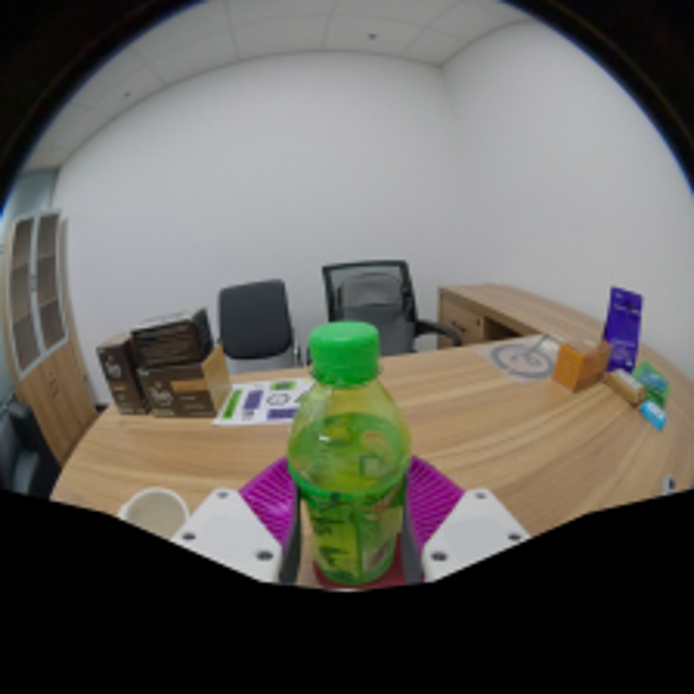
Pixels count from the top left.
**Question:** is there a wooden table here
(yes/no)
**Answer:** Yes.

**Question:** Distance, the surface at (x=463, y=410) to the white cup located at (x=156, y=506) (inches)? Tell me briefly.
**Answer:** It comes to 16.0 inches.

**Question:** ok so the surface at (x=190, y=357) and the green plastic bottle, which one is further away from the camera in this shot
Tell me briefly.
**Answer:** The surface at (x=190, y=357) is deeper.

